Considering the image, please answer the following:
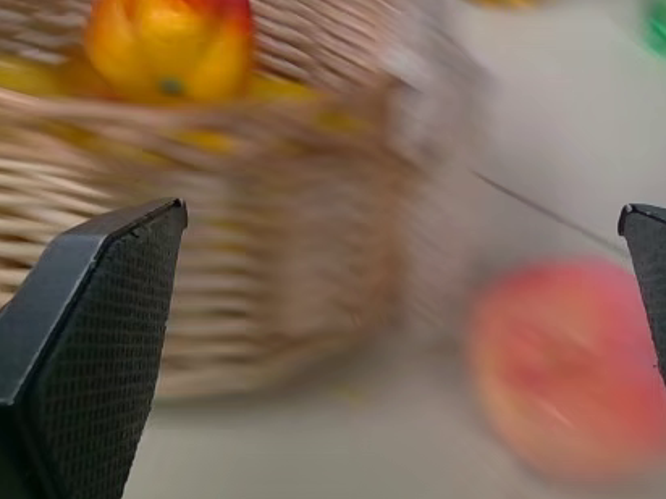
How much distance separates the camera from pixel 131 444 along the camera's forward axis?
0.262 feet

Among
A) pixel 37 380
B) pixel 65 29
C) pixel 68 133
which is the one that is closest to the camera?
pixel 37 380

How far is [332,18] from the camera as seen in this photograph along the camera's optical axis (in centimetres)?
29.1

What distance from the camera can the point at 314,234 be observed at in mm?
169

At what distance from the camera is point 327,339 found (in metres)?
0.199

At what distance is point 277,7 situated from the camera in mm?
298

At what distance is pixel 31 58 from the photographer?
0.817ft

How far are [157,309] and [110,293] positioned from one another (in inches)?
0.71

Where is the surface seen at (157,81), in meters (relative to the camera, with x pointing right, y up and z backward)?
(-0.060, 0.058, -0.215)

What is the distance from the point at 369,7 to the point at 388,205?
0.136 m

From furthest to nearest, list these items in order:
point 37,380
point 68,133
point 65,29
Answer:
point 65,29 > point 68,133 > point 37,380

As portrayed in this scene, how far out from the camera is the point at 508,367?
0.184 meters

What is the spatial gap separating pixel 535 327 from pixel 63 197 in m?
0.130

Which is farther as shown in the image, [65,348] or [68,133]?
[68,133]

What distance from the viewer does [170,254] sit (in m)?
0.098

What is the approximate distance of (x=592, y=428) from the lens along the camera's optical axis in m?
0.169

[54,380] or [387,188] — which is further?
[387,188]

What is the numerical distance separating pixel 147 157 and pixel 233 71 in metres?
0.086

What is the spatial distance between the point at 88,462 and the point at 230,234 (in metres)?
0.096

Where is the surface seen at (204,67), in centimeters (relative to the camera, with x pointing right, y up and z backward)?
(-4.4, 6.3, -21.5)

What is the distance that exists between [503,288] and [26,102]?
14.1 cm

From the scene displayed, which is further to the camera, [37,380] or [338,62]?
[338,62]

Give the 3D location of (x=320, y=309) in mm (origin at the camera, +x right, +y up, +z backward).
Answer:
(-3, -17, -188)
